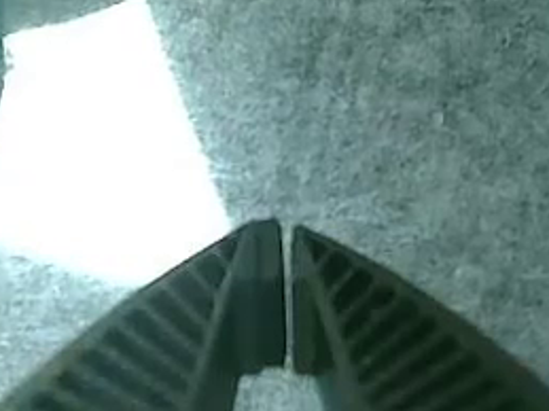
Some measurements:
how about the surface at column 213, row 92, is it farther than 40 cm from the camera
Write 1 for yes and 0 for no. 0
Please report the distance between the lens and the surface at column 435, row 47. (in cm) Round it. About 26 cm.
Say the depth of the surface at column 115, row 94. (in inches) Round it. I'd say 11 in.
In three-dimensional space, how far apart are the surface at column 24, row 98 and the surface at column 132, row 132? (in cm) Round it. It's about 3 cm.
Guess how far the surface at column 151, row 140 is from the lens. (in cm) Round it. The depth is 27 cm.
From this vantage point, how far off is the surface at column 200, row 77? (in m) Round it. Close to 0.27 m.
